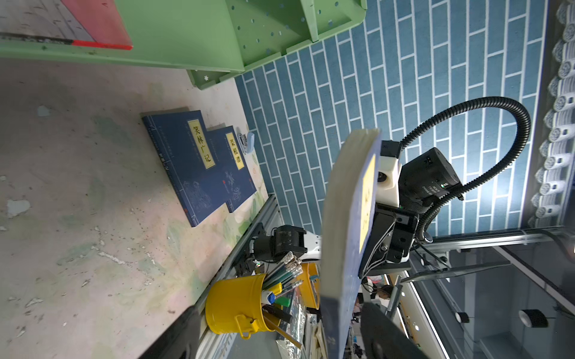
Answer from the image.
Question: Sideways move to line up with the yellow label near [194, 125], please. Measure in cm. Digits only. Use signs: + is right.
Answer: -16.6

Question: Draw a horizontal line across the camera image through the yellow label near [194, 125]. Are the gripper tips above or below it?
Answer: below

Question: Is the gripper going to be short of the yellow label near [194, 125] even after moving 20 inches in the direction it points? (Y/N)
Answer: N

